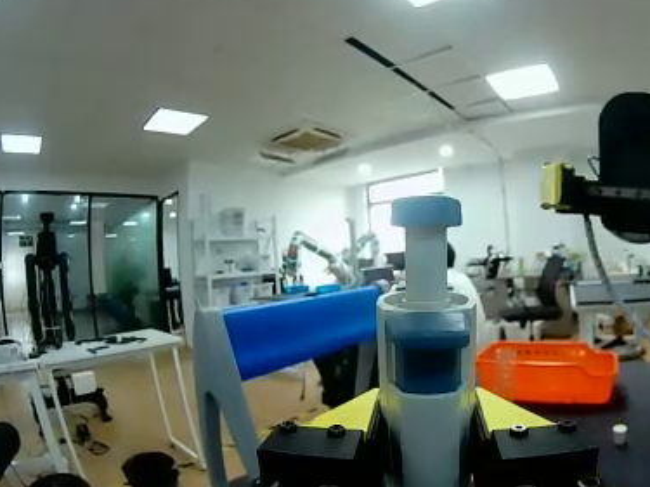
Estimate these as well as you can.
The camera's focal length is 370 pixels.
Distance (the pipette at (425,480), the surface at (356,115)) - 4.09 m.
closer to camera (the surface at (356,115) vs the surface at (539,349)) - The surface at (539,349).
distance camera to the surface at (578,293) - 1.81 m.
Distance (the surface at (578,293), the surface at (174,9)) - 3.15 m.
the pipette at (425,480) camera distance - 0.08 m.
